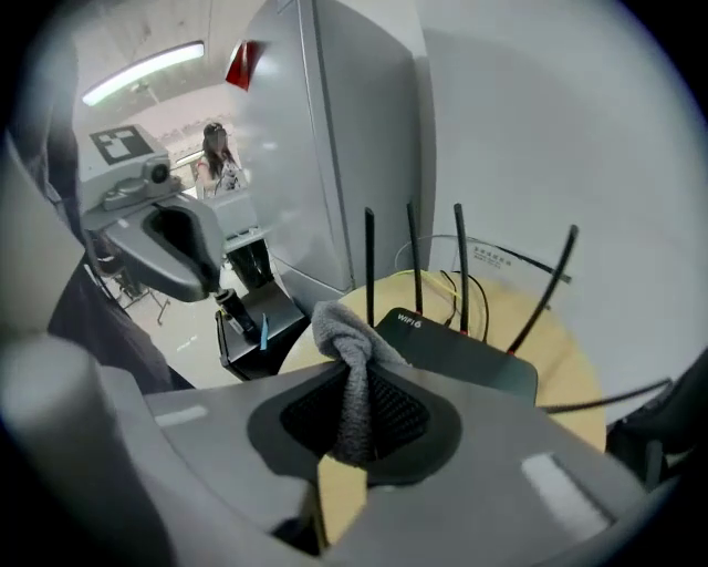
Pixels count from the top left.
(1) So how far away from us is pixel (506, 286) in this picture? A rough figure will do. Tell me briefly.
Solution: Somewhere near 14 inches.
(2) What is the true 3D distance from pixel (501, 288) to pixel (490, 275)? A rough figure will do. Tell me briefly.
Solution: 2 inches
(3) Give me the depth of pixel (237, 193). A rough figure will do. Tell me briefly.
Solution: Roughly 29 inches.
